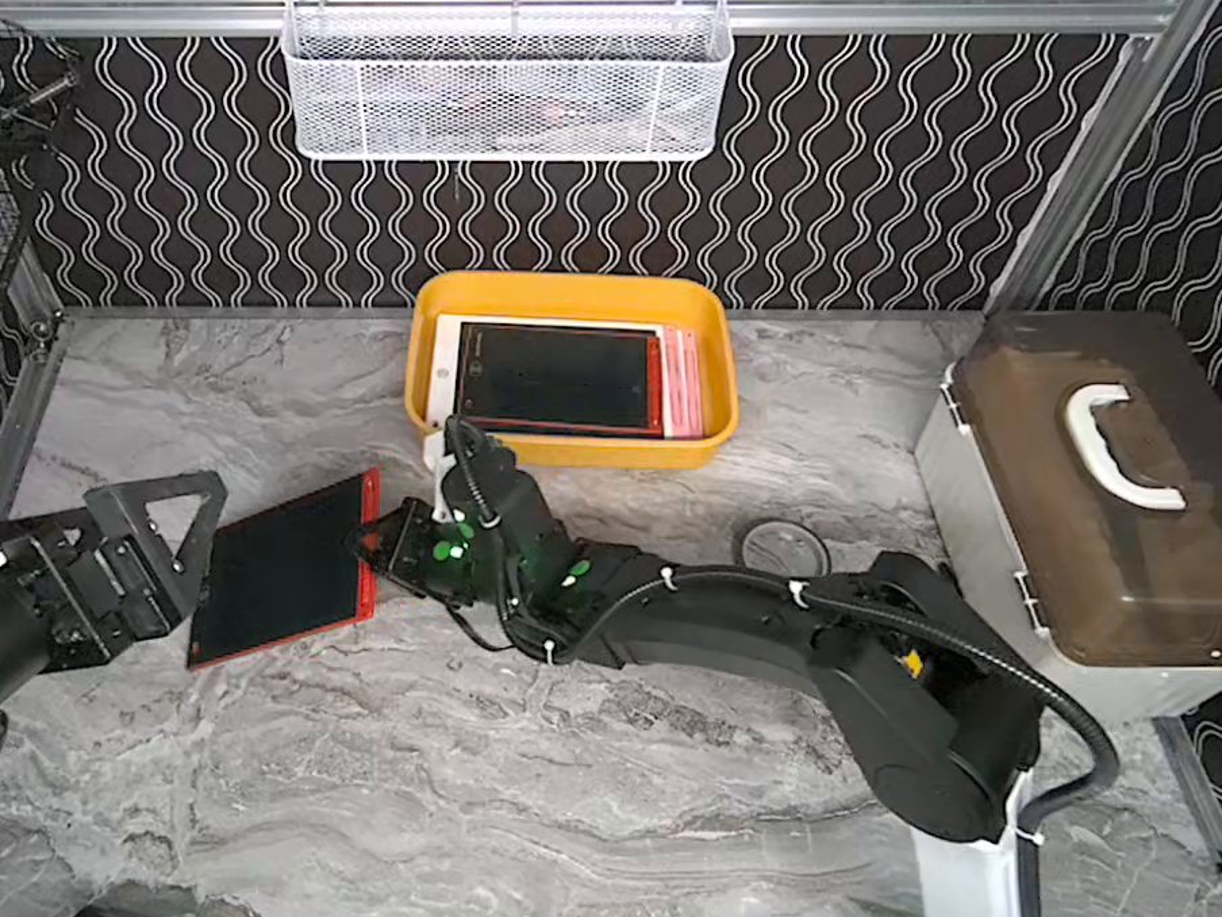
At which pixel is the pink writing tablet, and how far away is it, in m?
(684, 394), 1.125 m
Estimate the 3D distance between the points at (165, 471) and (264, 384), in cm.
15.2
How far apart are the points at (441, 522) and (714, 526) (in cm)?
43.7
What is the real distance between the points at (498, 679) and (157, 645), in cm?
32.5
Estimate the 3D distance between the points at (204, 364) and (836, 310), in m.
0.776
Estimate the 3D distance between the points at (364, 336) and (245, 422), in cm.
17.7
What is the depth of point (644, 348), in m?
1.153
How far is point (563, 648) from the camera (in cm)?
68.2
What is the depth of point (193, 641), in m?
0.945
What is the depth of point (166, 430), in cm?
112.3
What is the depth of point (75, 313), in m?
1.253
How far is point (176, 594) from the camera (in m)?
0.433
